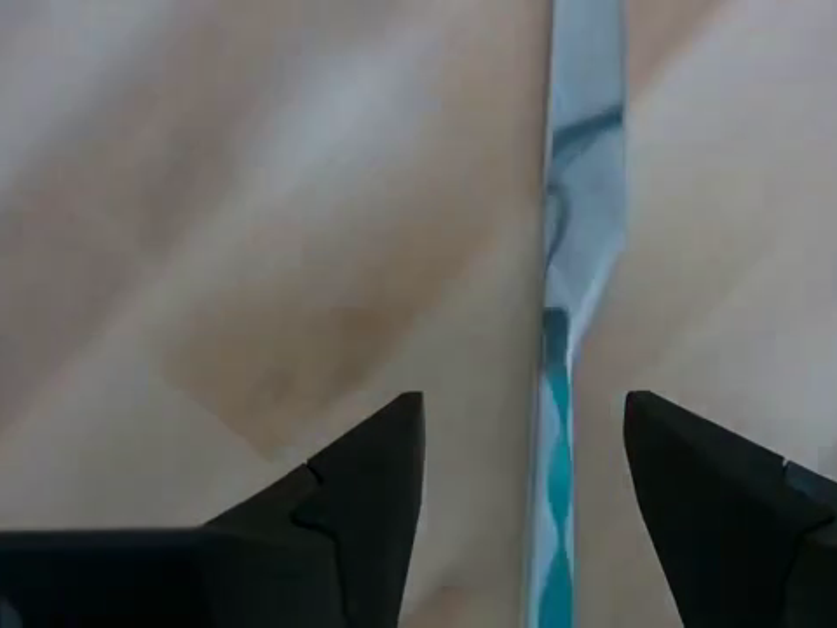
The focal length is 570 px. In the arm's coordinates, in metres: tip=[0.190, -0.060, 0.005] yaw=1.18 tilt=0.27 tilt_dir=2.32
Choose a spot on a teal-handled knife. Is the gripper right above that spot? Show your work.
Teal-handled knife: at (579, 299)
Spot straight below the gripper: (513, 399)
Gap right in the picture ≈ 0.015 m
Gap up in the picture ≈ 0.022 m
Picture right, in the arm's axes = (cos(yaw), sin(yaw)) = (cos(1.18), sin(1.18)) = (0.381, 0.925)
Picture up, in the arm's axes = (-sin(yaw), cos(yaw)) = (-0.925, 0.381)
Move = gap right · picture right + gap up · picture up = 0.015 · (0.381, 0.925) + 0.022 · (-0.925, 0.381) = (-0.015, 0.022) m
Goal = tip + move = (0.190, -0.060) + (-0.015, 0.022) = (0.175, -0.038) m
Length of the move = √((-0.015)² + 0.022²) = 0.027 m
Lined up (within 0.02 m)? 0.027 ≥ 0.02, so no
